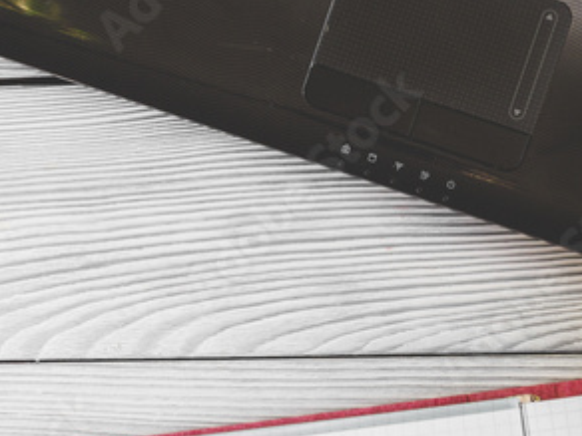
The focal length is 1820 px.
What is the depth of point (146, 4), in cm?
58.5
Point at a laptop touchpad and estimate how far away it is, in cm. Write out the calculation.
Pixel: (437, 54)
Edges: (327, 18), (547, 90)
Span in the image = sqrt((547 - 327)^2 + (90 - 18)^2) = 231 px
Physical span: about 7.4 cm
Depth = focal length * physical span / span in the image = 1820 * 7.4 / 231 = 58.3 cm
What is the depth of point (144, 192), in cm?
63.4
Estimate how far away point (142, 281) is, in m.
0.636
